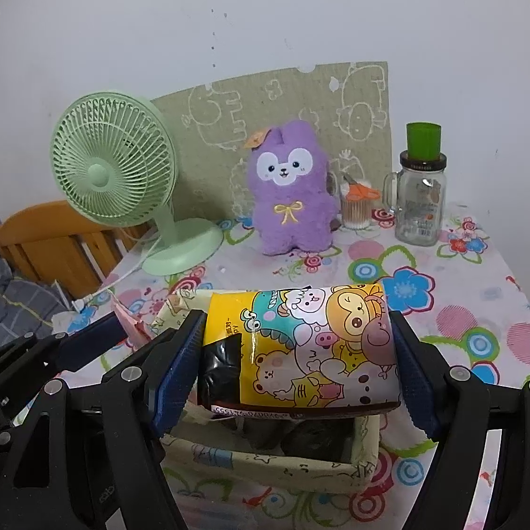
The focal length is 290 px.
how wide would u say the purple plush toy at x=293, y=211 is
Roughly is fine. -> ~116 millimeters.
Tell me: the purple plush toy at x=293, y=211 or the cartoon-printed pack at x=312, y=352, which is nearer the camera? -> The cartoon-printed pack.
